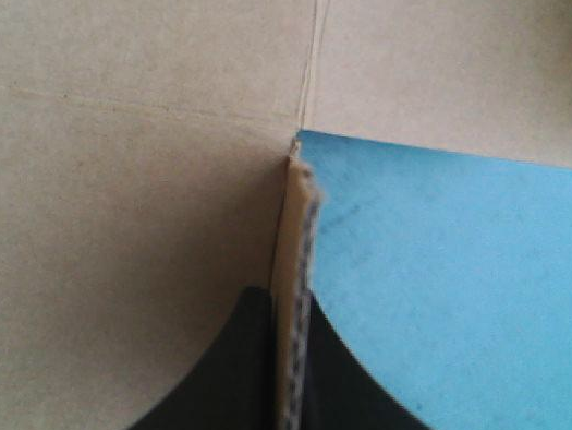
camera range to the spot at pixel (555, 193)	214 mm
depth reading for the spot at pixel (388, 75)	193 mm
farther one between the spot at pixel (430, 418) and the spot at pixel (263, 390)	The spot at pixel (430, 418)
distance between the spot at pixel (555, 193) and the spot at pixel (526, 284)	37 mm
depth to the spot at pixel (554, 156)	209 mm
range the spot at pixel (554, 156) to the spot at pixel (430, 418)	112 mm
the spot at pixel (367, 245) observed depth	204 mm
